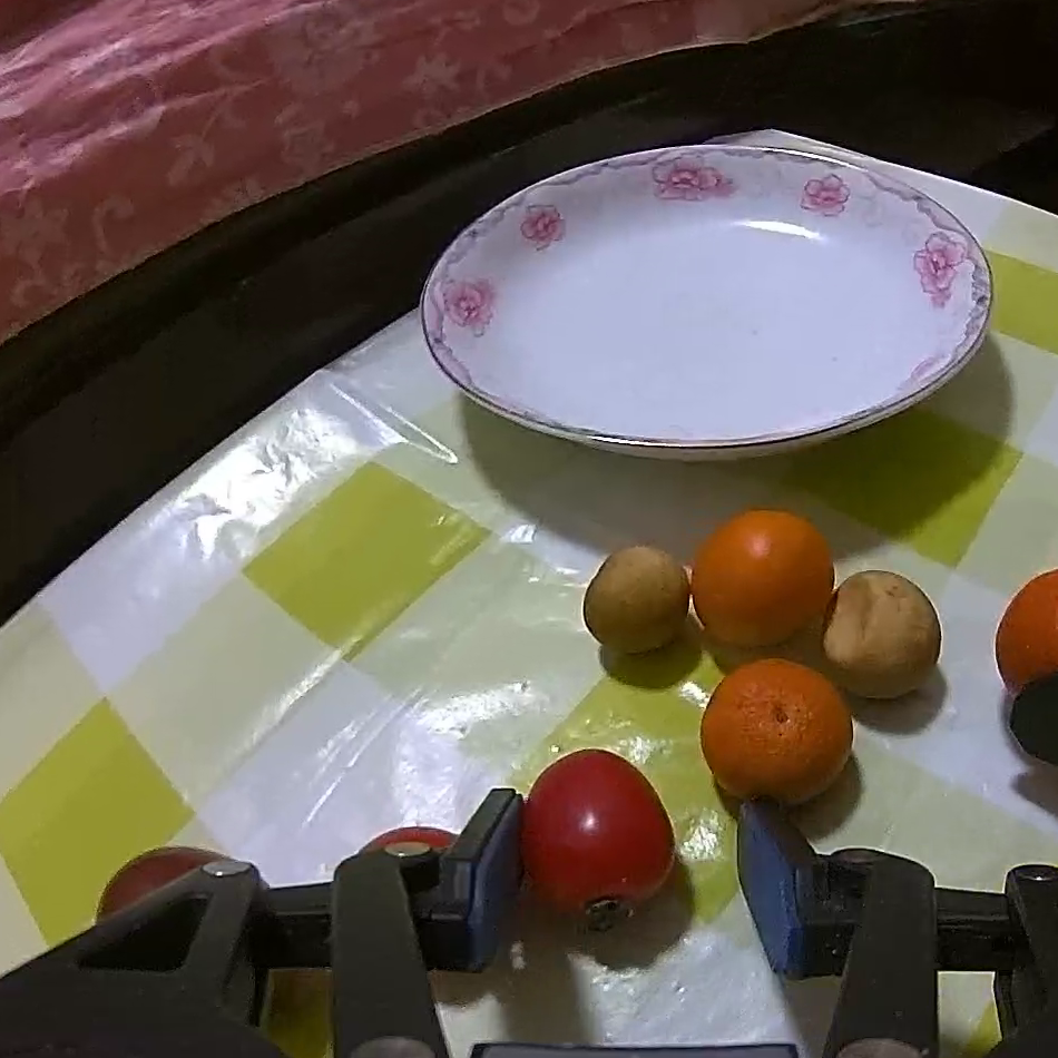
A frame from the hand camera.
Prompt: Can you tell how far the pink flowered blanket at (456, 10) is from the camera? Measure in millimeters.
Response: 255 millimeters.

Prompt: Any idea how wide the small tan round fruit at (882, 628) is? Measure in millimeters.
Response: 26 millimeters.

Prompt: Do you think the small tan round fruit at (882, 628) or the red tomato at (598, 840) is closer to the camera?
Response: The red tomato.

